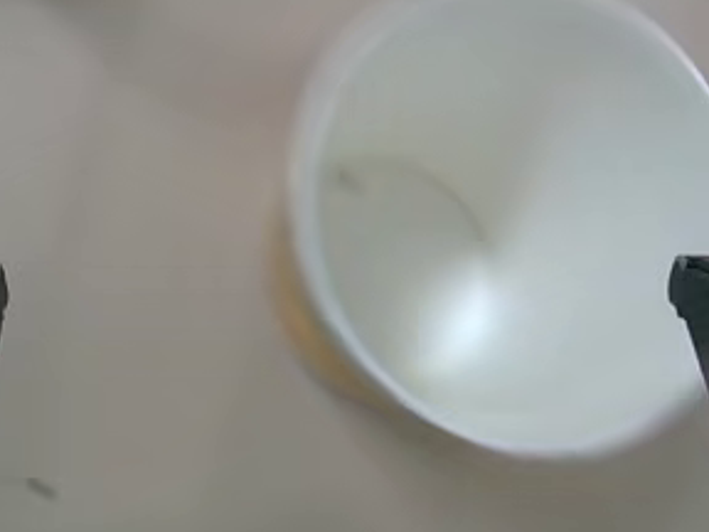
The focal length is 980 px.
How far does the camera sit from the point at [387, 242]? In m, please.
0.23 meters
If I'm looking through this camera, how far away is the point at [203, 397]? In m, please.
0.22 meters
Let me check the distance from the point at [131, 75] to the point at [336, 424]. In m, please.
0.09 meters
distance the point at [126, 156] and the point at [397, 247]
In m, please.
0.07 meters
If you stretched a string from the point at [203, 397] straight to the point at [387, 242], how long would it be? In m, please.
0.06 meters
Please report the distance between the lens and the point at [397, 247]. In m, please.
0.23 meters
